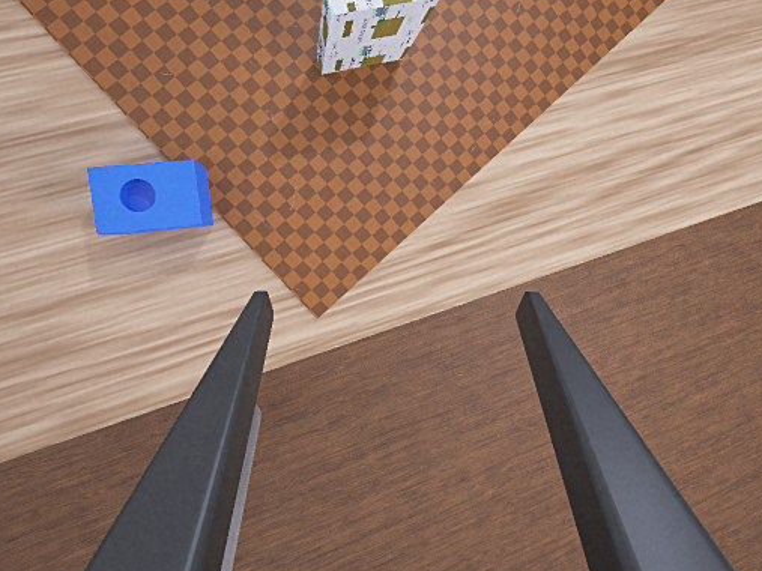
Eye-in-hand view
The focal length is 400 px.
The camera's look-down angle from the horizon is 76°.
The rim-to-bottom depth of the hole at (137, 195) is 11 millimeters.
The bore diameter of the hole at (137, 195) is 21 millimeters.
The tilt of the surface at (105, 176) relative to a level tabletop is 0°.
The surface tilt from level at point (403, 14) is 90°.
